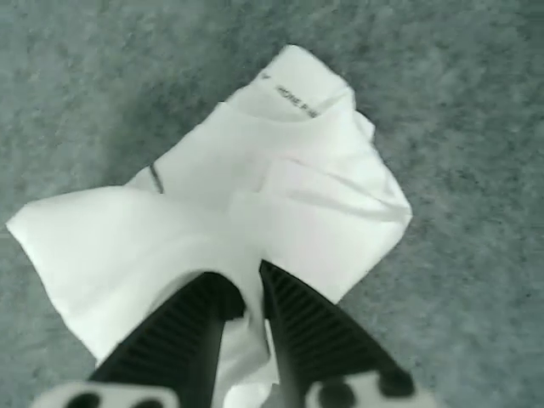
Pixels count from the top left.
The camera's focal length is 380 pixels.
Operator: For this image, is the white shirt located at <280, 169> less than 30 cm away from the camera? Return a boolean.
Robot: True
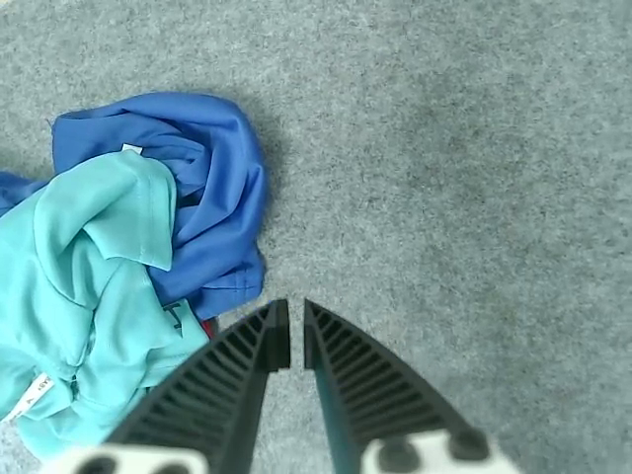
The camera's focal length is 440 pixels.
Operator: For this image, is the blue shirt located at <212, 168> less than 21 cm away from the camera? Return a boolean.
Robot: False
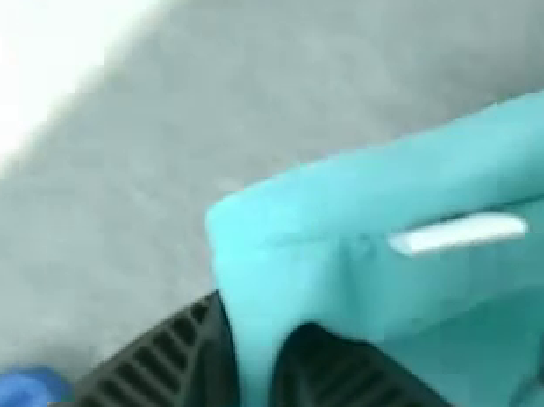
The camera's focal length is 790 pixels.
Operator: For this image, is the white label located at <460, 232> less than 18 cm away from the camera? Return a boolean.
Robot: True
